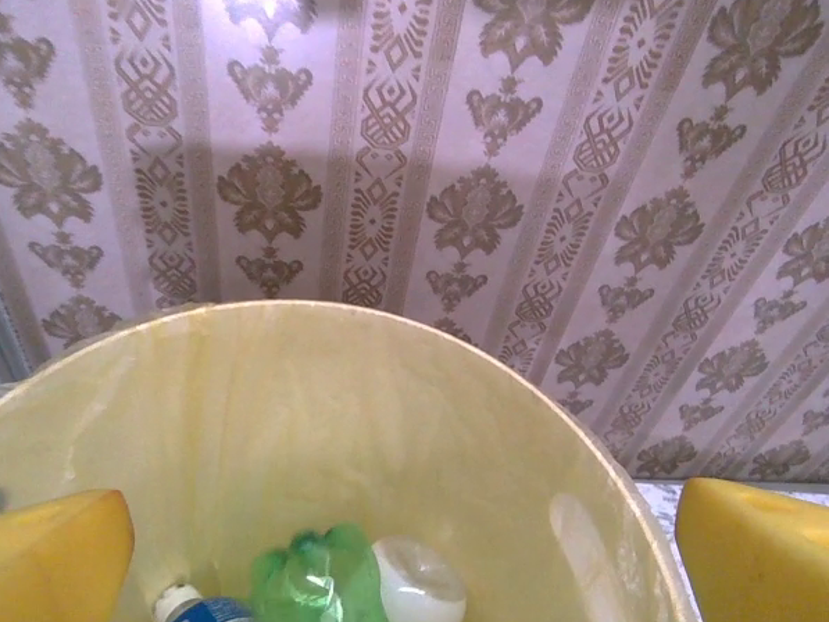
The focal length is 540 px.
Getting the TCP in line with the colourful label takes 4.0 in left and 8.6 in down.
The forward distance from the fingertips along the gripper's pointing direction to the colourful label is 5.0 in.
